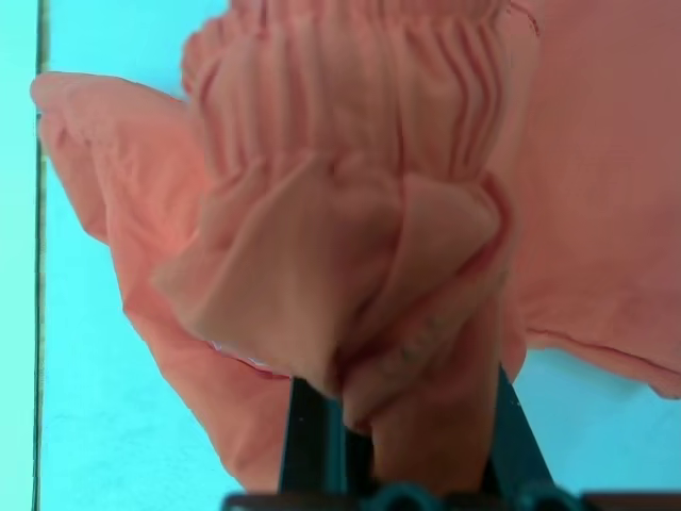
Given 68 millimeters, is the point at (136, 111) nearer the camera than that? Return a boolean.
false
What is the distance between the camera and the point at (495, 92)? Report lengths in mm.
The point at (495, 92) sits about 75 millimeters away.
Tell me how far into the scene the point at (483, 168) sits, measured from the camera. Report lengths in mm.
About 73 millimeters from the camera.
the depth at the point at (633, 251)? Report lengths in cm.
17.1 centimeters, roughly.
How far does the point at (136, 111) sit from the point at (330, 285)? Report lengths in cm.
About 12.8 centimeters.
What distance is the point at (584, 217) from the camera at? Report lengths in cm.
About 17.1 centimeters from the camera.
